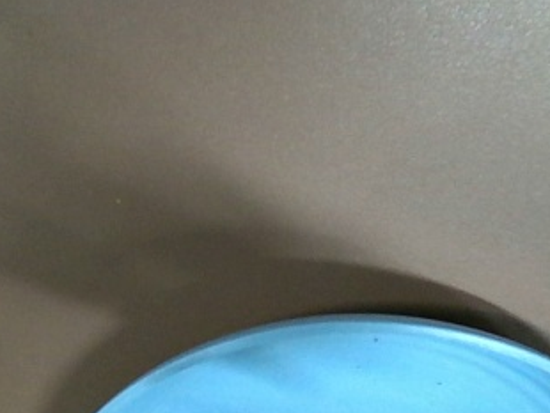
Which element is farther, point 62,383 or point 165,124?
point 62,383

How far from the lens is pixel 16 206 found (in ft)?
0.602

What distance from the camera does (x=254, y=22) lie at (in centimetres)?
16.6

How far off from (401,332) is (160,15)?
0.316 feet

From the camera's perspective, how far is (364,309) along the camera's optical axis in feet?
0.639

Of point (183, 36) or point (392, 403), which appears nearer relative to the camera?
point (183, 36)

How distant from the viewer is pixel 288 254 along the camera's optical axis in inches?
7.41

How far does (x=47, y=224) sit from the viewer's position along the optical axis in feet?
0.608

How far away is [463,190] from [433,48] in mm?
38

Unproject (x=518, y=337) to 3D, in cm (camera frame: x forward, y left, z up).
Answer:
(19.9, -6.9, -3.8)

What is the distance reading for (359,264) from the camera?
18.9 centimetres

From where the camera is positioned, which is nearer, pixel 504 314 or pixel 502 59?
pixel 502 59

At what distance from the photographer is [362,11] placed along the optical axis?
0.541 feet

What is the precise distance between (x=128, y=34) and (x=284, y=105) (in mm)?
42

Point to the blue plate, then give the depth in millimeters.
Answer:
(400, 410), 202 millimeters

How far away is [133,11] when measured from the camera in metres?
0.165

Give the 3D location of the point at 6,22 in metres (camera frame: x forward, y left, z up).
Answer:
(0.165, 0.065, 0.045)

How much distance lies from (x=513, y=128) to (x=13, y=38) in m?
0.125
